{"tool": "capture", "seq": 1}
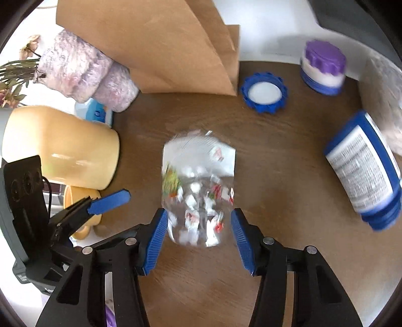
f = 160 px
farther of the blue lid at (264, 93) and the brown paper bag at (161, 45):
The blue lid
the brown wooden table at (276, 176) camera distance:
135mm
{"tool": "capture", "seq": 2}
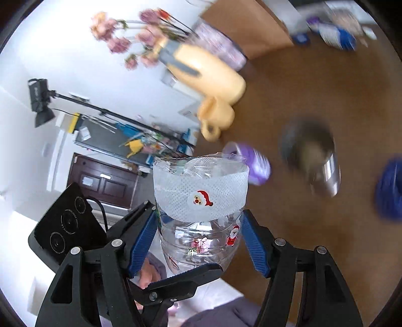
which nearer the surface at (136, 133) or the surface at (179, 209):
The surface at (179, 209)
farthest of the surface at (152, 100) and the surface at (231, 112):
The surface at (152, 100)
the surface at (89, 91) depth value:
1154mm
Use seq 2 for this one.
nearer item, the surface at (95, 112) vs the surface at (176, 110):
The surface at (176, 110)
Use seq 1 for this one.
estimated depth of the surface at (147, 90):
253mm
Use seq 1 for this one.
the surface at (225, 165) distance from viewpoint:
125mm
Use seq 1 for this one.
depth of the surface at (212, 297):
138mm
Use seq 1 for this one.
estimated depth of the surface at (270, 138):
144mm
